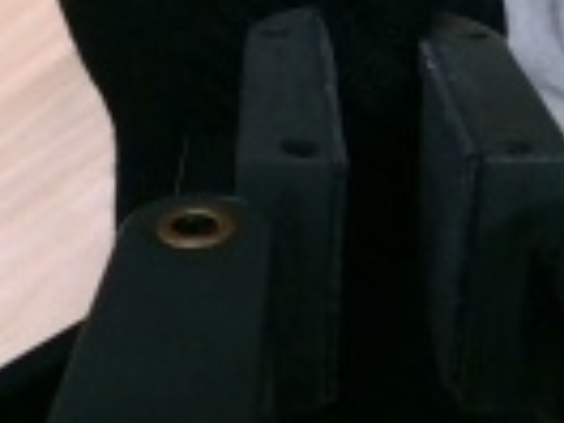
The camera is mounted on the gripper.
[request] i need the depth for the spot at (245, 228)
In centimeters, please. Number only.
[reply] 7.6
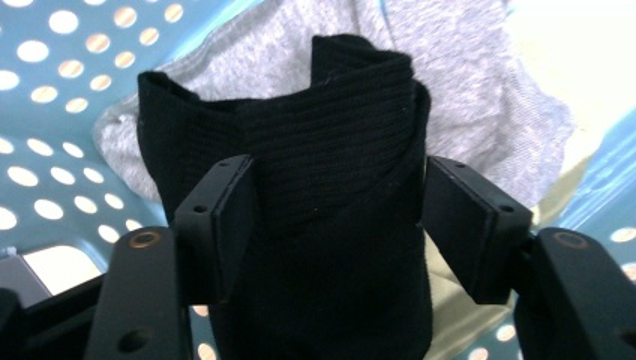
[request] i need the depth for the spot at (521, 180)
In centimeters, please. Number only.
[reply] 12.6
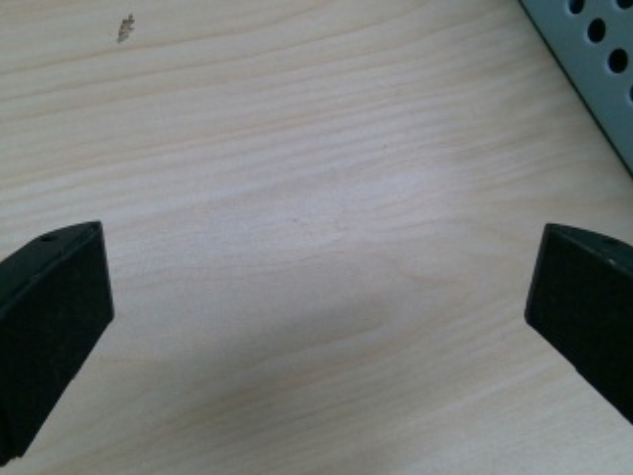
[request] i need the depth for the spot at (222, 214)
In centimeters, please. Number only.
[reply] 15.6
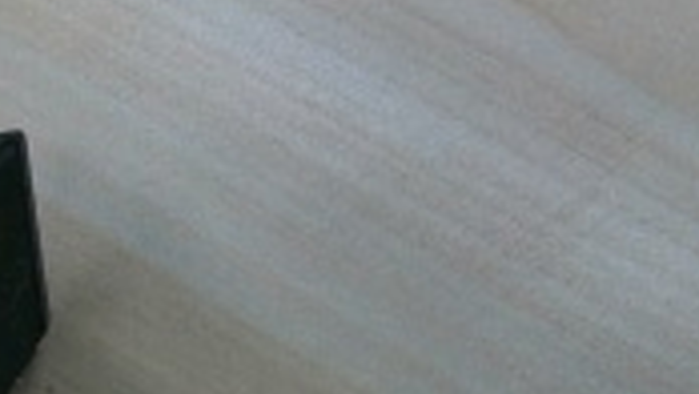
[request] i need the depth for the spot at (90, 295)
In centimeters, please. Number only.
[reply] 13.3
